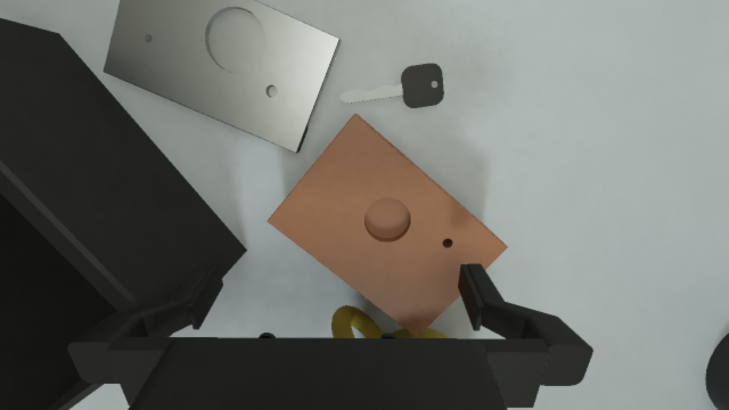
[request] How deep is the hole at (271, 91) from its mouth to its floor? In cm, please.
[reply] 0.6 centimetres.
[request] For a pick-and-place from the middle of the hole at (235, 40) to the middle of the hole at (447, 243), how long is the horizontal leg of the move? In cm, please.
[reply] 14.4 centimetres.
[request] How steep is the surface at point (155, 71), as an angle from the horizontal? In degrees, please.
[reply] 0 degrees.
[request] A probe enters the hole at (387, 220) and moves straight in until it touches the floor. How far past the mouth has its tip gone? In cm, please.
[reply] 0.6 centimetres.
